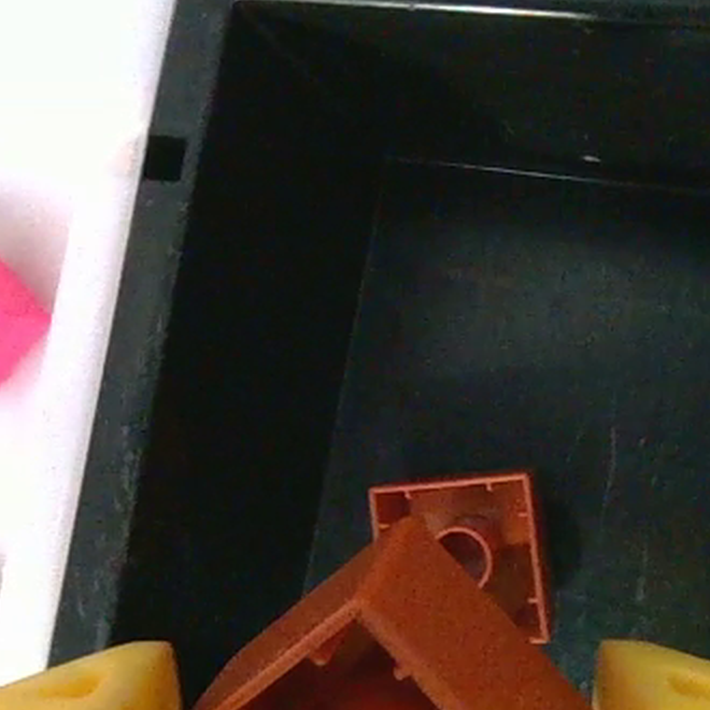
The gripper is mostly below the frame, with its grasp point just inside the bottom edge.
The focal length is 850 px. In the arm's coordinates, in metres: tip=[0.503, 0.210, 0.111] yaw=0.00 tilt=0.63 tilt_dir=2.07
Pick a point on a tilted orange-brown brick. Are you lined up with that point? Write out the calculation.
Tilted orange-brown brick: at (379, 704)
Where the gripper would land if lowered vertically: (384, 685)
Error right in the picture ~ 0.003 m
Error up in the picture ~ 0.001 m
Picture right, in the arm's axes = (cos(yaw), sin(yaw)) = (cos(0.00), sin(0.00)) = (1.000, 0.000)
Picture up, in the arm's axes = (-sin(yaw), cos(yaw)) = (0.000, 1.000)
Move = error right * picture right + error up * picture up = 0.003 * (1.000, 0.000) + 0.001 * (0.000, 1.000) = (0.003, 0.001) m
Goal = tip + move = (0.503, 0.210) + (0.003, 0.001) = (0.506, 0.211) m
Distance to move = sqrt(0.003**2 + 0.001**2) = 0.003 m
Lined up (within 0.02 m)? 0.003 < 0.02, so yes
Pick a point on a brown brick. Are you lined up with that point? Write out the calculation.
Brown brick: at (491, 526)
Where the gripper would land if lowered vertically: (384, 685)
Error right in the picture ~ -0.003 m
Error up in the picture ~ 0.011 m
Picture right, in the arm's axes = (cos(yaw), sin(yaw)) = (cos(0.00), sin(0.00)) = (1.000, 0.000)
Picture up, in the arm's axes = (-sin(yaw), cos(yaw)) = (0.000, 1.000)
Move = error right * picture right + error up * picture up = -0.003 * (1.000, 0.000) + 0.011 * (0.000, 1.000) = (-0.003, 0.011) m
Goal = tip + move = (0.503, 0.210) + (-0.003, 0.011) = (0.500, 0.221) m
Distance to move = sqrt((-0.003)**2 + 0.011**2) = 0.011 m
Lined up (within 0.02 m)? 0.011 < 0.02, so yes
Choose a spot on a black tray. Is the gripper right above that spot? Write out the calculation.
Black tray: at (231, 229)
Where the gripper would land if lowered vertically: (384, 685)
Error right in the picture ~ -0.035 m
Error up in the picture ~ 0.061 m
Picture right, in the arm's axes = (cos(yaw), sin(yaw)) = (cos(0.00), sin(0.00)) = (1.000, 0.000)
Picture up, in the arm's axes = (-sin(yaw), cos(yaw)) = (0.000, 1.000)
Move = error right * picture right + error up * picture up = -0.035 * (1.000, 0.000) + 0.061 * (0.000, 1.000) = (-0.035, 0.061) m
Goal = tip + move = (0.503, 0.210) + (-0.035, 0.061) = (0.468, 0.271) m
Distance to move = sqrt((-0.035)**2 + 0.061**2) = 0.070 m
Lined up (within 0.02 m)? 0.070 >= 0.02, so no
